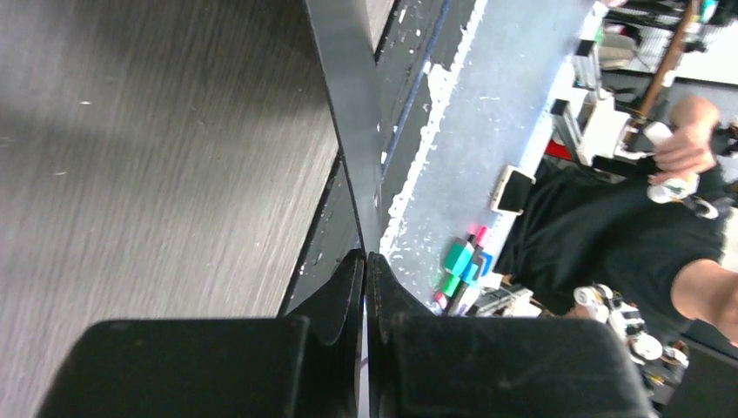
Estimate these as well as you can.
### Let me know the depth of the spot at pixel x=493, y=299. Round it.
85 centimetres

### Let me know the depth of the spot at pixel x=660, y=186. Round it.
89 centimetres

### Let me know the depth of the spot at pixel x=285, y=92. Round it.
25 centimetres

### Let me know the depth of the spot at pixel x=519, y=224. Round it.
104 centimetres

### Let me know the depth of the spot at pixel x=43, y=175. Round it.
17 centimetres

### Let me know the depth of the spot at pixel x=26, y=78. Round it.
15 centimetres

